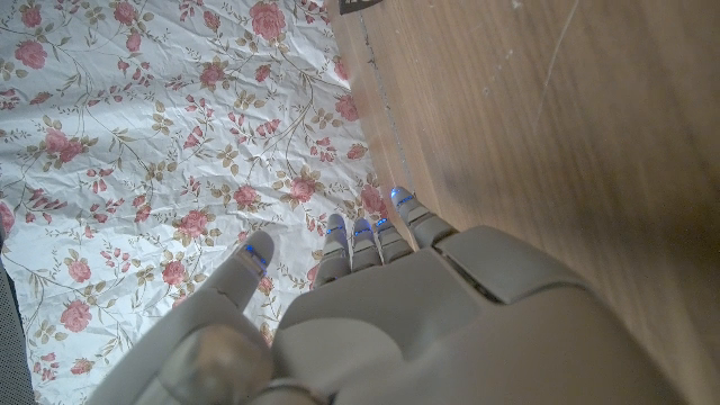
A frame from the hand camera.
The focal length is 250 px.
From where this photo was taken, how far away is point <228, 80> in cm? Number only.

58.2

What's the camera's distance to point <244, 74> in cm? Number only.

58.6

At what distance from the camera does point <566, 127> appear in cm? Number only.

9.4

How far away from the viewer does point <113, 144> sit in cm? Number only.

57.4

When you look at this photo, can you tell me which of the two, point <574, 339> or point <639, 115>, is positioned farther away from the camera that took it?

point <639, 115>

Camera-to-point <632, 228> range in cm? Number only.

8.2

